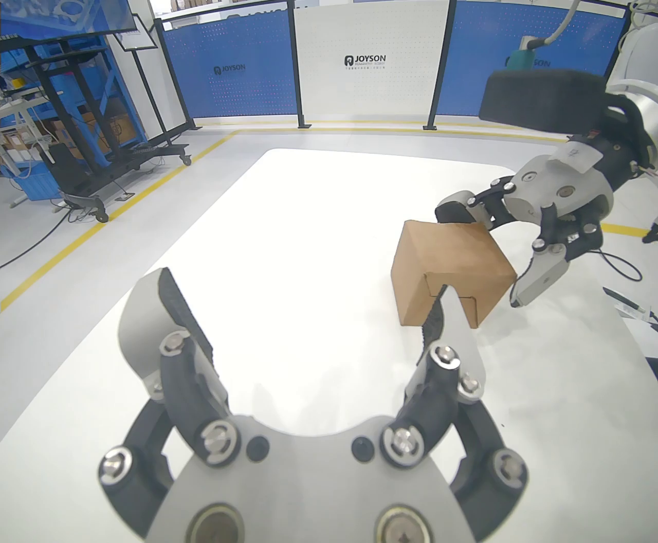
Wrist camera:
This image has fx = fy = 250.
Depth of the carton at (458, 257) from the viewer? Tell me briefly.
About 21.2 cm.

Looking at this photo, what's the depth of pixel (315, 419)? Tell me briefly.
19.8 cm from the camera.

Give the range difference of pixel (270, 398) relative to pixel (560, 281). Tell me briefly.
-9.2 cm, approximately.

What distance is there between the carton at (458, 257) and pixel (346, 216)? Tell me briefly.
Close to 23.1 cm.

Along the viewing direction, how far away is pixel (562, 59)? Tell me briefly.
Roughly 190.4 cm from the viewpoint.

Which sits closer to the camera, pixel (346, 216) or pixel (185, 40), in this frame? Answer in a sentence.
Pixel (346, 216) is the nearer one.

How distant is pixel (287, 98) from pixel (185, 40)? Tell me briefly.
Somewhere around 127.4 cm.

